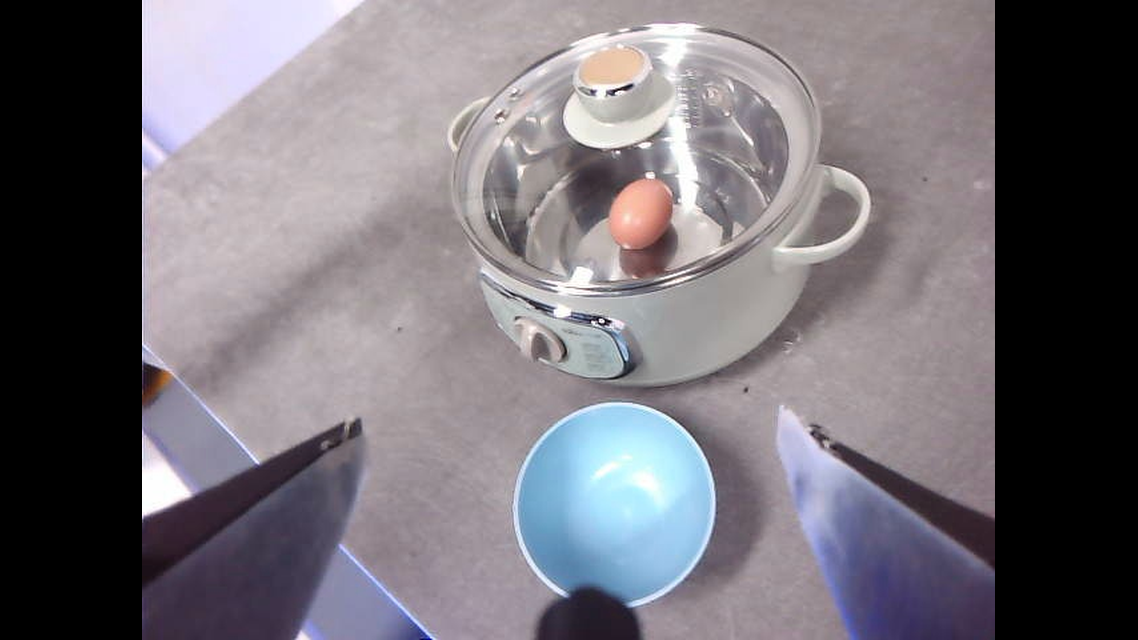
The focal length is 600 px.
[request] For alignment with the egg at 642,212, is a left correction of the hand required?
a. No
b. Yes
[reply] a.
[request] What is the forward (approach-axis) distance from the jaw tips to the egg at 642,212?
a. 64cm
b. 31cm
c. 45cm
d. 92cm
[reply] b.
